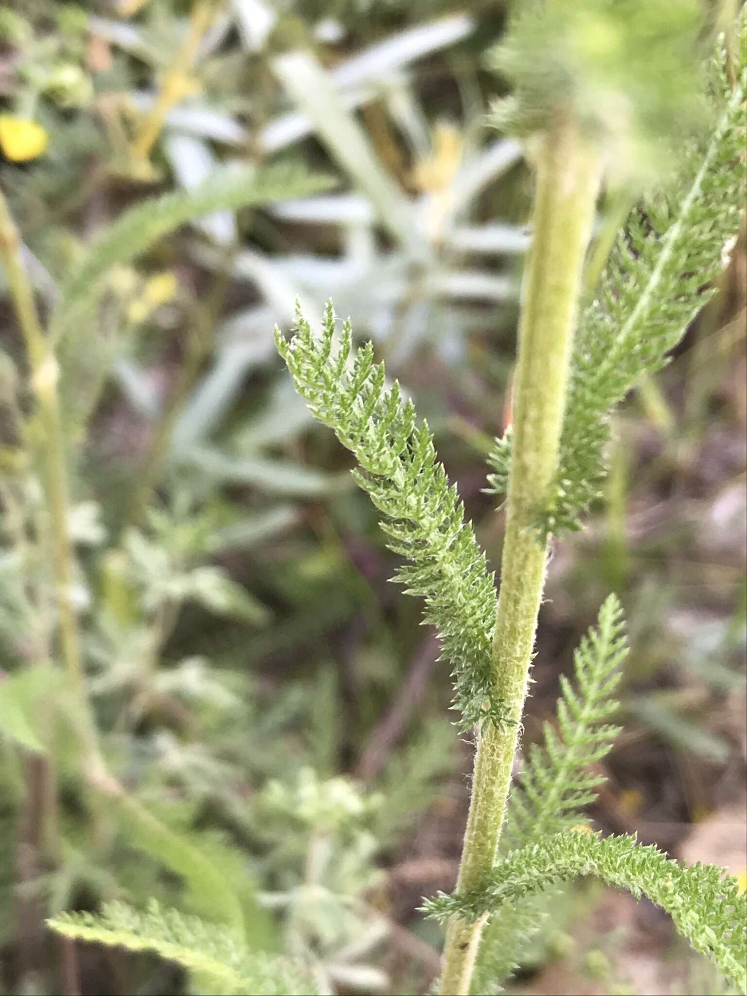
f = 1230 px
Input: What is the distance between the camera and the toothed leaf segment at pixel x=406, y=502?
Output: Looks like 10.2 centimetres.
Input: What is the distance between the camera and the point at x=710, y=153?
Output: Looks like 10.1 centimetres.
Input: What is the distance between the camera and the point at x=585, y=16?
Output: Looks like 9.0 centimetres.
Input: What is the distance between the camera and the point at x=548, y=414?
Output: Looks like 9.8 centimetres.
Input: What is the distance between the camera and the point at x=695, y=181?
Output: Looks like 10.1 centimetres.
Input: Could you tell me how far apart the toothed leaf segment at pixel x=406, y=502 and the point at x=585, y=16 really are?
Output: 4.0 centimetres or so.
